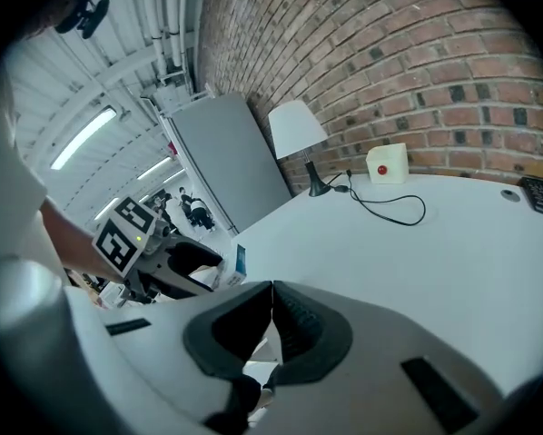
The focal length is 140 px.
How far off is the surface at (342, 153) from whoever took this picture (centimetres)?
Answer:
Maybe 54.9 centimetres.
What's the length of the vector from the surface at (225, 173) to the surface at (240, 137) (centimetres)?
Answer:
The distance is about 26.6 centimetres.
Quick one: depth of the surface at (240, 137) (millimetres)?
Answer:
It's 831 millimetres away.
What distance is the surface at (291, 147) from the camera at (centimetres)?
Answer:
Roughly 43.1 centimetres.
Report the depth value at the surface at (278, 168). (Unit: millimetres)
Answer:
Close to 989 millimetres.
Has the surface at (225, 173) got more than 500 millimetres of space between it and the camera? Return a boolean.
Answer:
True
